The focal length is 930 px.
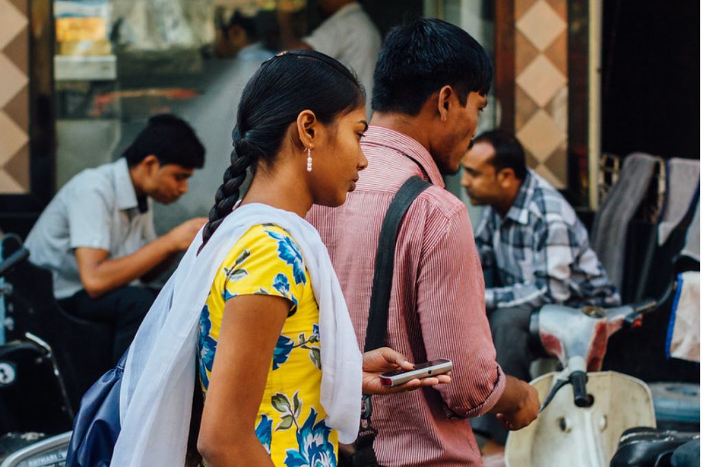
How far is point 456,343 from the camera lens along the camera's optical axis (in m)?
1.85

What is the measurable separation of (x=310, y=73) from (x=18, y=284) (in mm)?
2974

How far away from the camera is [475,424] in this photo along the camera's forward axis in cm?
410

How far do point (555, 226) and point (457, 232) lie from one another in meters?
2.65

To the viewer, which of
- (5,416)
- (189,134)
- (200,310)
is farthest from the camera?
(189,134)

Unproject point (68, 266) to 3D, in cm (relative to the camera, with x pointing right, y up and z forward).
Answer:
(-136, -16, 446)

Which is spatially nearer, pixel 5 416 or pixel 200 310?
pixel 200 310

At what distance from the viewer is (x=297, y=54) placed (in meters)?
1.63

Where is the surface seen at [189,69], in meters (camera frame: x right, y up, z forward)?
(-1.01, 1.01, 5.75)

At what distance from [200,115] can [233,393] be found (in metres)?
4.51

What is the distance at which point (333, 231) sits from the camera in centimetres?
203

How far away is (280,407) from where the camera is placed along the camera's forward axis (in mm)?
1504

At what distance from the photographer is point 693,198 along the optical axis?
466 cm

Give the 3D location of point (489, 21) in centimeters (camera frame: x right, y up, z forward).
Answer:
(82, 126, 552)

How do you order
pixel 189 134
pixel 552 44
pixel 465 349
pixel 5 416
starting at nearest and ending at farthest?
pixel 465 349, pixel 5 416, pixel 189 134, pixel 552 44

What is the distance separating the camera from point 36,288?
13.7ft

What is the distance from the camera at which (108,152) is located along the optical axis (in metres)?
5.59

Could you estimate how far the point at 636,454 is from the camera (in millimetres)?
2438

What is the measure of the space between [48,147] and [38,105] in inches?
9.7

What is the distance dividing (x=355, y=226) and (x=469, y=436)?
52cm

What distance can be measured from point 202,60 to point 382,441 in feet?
13.8

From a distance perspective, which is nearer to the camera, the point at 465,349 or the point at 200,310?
the point at 200,310

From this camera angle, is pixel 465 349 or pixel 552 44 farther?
pixel 552 44
